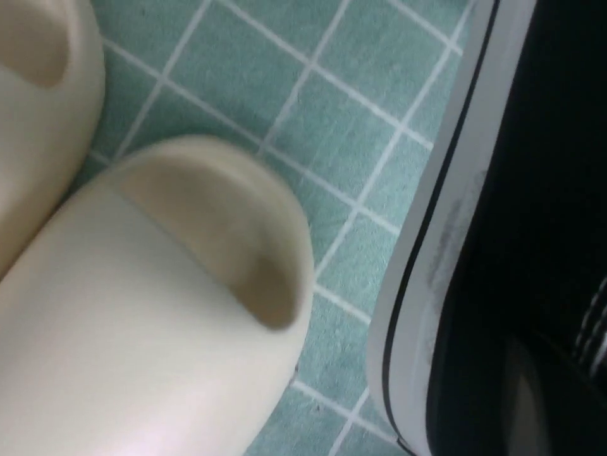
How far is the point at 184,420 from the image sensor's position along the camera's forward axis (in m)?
0.19

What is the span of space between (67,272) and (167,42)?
10.5 centimetres

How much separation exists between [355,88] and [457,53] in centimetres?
4.9

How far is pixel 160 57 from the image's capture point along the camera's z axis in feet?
0.77

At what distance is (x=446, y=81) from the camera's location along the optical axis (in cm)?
25.7

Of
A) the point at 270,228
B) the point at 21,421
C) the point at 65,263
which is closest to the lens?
the point at 21,421

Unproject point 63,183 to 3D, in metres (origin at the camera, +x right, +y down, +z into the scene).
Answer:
(-0.090, -0.017, 0.217)

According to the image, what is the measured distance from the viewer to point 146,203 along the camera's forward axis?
0.22 m

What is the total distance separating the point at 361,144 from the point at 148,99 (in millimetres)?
92

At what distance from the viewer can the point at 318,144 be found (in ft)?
0.82

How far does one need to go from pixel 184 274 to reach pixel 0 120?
0.08m

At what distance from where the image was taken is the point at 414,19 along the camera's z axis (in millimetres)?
252

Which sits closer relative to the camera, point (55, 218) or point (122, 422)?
point (122, 422)

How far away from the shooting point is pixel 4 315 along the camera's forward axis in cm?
17.6

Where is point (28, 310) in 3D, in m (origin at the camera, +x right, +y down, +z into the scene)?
(-0.084, 0.025, 0.176)

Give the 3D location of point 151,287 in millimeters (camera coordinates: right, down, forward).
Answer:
(-50, 20, 187)

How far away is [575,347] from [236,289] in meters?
0.15

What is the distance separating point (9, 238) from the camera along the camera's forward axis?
0.642ft

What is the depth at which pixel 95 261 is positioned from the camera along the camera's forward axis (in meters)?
0.18

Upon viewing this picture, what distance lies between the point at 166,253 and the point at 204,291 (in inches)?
0.71

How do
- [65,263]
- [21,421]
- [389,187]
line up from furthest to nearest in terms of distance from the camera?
[389,187] → [65,263] → [21,421]

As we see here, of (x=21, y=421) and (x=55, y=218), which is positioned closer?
(x=21, y=421)

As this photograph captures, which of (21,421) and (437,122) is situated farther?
(437,122)
